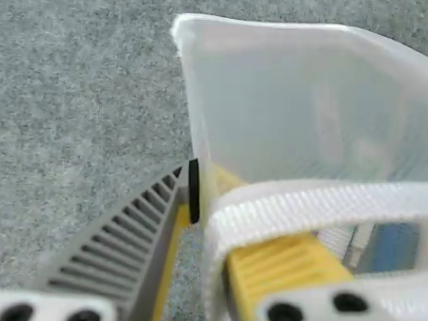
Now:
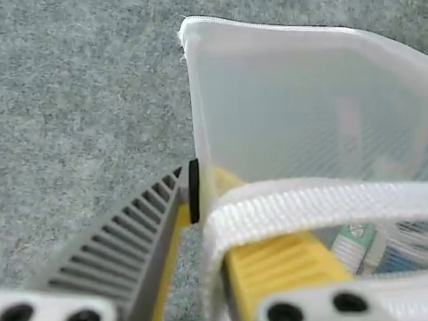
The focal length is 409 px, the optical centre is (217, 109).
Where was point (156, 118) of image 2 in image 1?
[132, 120]
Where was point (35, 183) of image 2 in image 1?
[16, 195]
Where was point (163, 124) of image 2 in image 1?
[140, 125]
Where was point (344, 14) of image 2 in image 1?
[313, 0]
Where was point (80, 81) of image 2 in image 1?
[53, 89]
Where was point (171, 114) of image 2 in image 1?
[147, 115]
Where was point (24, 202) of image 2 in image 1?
[7, 215]
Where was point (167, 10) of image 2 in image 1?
[134, 10]
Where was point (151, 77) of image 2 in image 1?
[124, 79]
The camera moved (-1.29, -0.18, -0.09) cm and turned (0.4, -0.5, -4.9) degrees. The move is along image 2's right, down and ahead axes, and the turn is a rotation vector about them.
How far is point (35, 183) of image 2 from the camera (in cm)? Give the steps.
In image 1: (16, 195)
Lens distortion: small
Without the rotation = (16, 195) rotated by (-0.4, 0.5, 4.9) degrees = (13, 180)
Disparity in x = 13 - 35 = -22 px
Pixels from centre = 13 - 217 = -204 px
Depth = (focal length × move right - pixels from centre × move ahead) / disparity = (409 × (-1.29) - (-204) × (-0.09)) / (-22) = (-527.61 - 18.36) / (-22) = -545.97 / (-22) = 24.8 cm
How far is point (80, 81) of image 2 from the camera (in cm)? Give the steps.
In image 1: (53, 89)
Lens distortion: small
Without the rotation = (53, 89) rotated by (-0.4, 0.5, 4.9) degrees = (59, 78)
Disparity in x = 59 - 80 = -21 px
Pixels from centre = 59 - 217 = -158 px
Depth = (focal length × move right - pixels from centre × move ahead) / disparity = (409 × (-1.29) - (-158) × (-0.09)) / (-21) = (-527.61 - 14.22) / (-21) = -541.83 / (-21) = 25.8 cm
